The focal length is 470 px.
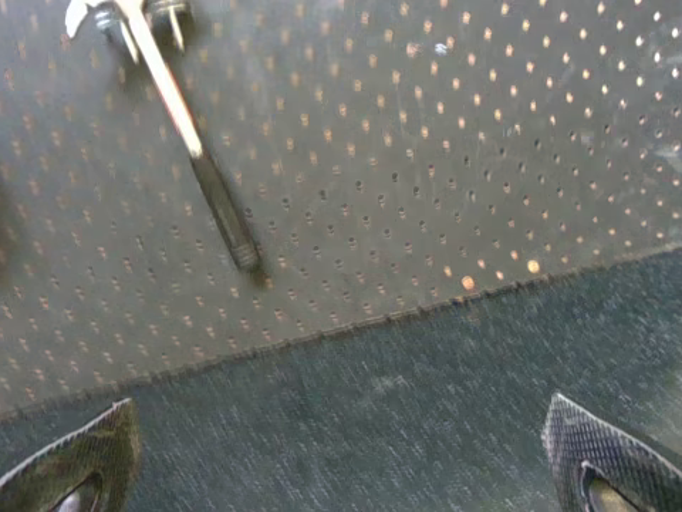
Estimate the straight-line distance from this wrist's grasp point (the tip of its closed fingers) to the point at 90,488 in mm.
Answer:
49

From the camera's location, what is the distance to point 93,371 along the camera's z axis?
34.2cm

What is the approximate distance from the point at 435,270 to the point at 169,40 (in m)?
0.230

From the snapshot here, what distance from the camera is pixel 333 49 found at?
11.33 inches

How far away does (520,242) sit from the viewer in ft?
1.126

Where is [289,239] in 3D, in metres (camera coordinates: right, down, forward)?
(-0.036, -0.011, 0.324)

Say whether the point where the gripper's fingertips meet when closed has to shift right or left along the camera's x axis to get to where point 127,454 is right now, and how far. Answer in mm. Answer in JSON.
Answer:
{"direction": "left", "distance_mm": 43}

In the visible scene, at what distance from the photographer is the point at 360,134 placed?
0.306 meters

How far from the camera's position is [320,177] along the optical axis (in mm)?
312

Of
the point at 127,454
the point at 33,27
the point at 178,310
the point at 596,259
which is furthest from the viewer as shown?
the point at 596,259

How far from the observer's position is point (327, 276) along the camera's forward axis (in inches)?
13.22

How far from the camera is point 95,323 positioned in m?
0.331

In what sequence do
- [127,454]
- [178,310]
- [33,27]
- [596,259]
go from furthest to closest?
[596,259] → [178,310] → [33,27] → [127,454]

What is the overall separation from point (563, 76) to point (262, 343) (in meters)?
0.281

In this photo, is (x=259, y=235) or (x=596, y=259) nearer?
(x=259, y=235)

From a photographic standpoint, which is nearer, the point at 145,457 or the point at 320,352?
the point at 145,457

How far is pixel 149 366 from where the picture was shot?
0.345 m

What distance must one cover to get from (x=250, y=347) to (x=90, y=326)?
0.115m

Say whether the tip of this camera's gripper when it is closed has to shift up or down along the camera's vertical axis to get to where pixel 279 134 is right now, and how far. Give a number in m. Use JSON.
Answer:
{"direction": "up", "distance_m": 0.110}

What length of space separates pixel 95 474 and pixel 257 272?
9.88 inches

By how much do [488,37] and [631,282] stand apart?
20.1 cm

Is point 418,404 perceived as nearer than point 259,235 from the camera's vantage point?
Yes

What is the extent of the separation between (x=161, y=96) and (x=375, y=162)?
14.1 cm

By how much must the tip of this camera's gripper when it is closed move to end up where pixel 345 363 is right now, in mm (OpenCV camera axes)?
(3, 43, 225)

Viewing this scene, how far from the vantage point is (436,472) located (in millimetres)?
241

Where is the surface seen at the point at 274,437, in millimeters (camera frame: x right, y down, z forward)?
(-40, 110, 281)

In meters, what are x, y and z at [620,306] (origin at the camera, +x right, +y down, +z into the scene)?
(0.192, 0.035, 0.317)
